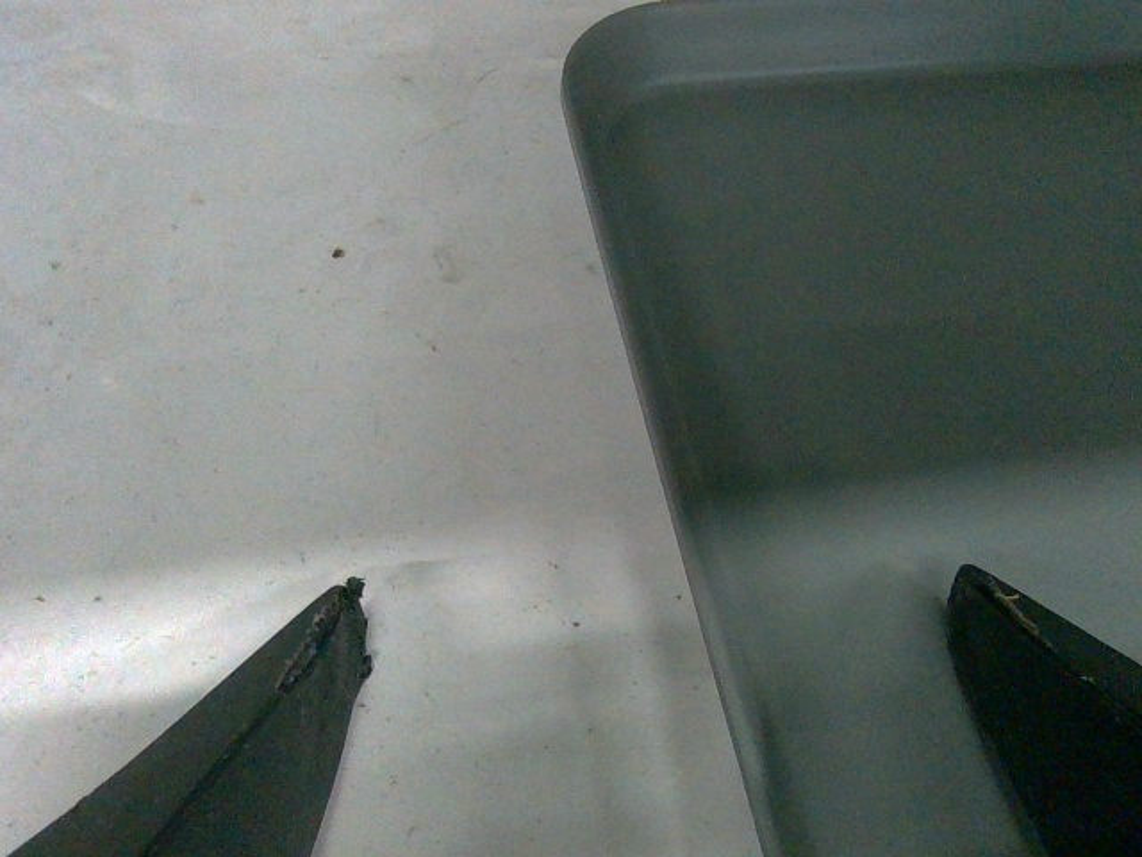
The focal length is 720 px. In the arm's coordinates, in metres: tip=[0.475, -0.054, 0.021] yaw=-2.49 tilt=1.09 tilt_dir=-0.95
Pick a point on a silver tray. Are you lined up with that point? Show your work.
Silver tray: pixel (891, 357)
Going straight down, the gripper lands at: (637, 624)
Error right in the picture ≈ 0.050 m
Error up in the picture ≈ 0.049 m
Picture right, in the arm's axes = (cos(yaw), sin(yaw)) = (cos(-2.49), sin(-2.49)) = (-0.795, -0.606)
Picture up, in the arm's axes = (-sin(yaw), cos(yaw)) = (0.606, -0.795)
Move = error right * picture right + error up * picture up = 0.050 * (-0.795, -0.606) + 0.049 * (0.606, -0.795) = (-0.010, -0.069) m
Target = tip + move = (0.475, -0.054) + (-0.010, -0.069) = (0.465, -0.123) m
Length of the move = sqrt((-0.010)^2 + (-0.069)^2) = 0.070 m
Lined up (within 0.02 m)? 0.070 >= 0.02, so no
